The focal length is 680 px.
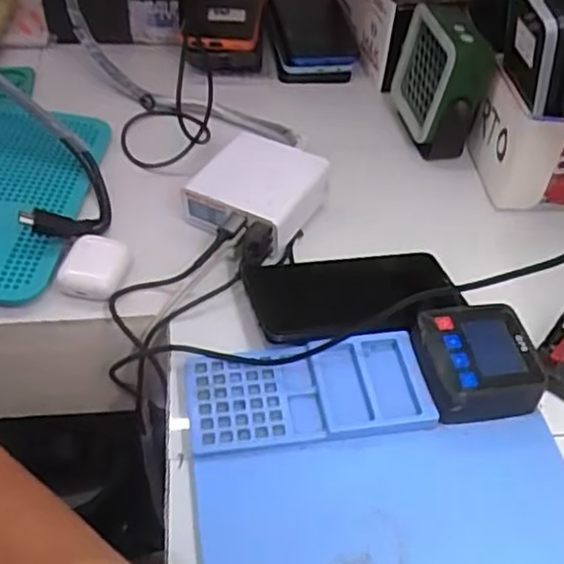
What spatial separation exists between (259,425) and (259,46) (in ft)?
1.418

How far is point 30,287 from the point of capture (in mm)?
483

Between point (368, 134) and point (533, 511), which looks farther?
point (368, 134)

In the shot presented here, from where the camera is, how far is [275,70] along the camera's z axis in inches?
28.20

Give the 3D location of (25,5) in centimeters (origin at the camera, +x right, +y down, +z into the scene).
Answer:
(-29.0, -31.3, 77.1)

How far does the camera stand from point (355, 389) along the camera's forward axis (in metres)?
0.438

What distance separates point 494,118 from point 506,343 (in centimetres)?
24.8

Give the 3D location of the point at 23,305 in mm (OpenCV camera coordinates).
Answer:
(-181, 16, 477)

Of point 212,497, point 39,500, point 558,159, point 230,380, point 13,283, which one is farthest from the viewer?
point 558,159

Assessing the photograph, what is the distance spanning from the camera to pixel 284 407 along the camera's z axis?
16.59 inches

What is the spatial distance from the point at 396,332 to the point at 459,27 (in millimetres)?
289

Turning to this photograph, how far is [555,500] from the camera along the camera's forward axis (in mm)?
399

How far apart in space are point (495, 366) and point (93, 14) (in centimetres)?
56.3

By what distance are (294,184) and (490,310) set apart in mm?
175

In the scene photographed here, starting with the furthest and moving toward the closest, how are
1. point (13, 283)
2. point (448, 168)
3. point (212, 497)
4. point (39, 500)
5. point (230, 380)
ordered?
point (448, 168) > point (13, 283) > point (230, 380) > point (212, 497) > point (39, 500)

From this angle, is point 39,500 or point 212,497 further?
point 212,497

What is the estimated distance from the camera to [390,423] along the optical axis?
0.412m

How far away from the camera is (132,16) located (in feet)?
2.414

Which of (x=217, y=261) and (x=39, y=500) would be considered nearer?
(x=39, y=500)

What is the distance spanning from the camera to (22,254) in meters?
0.491

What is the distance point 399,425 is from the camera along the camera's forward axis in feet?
1.355

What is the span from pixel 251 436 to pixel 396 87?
421 mm

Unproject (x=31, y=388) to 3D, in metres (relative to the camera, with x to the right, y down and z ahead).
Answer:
(-0.194, 0.082, 0.529)
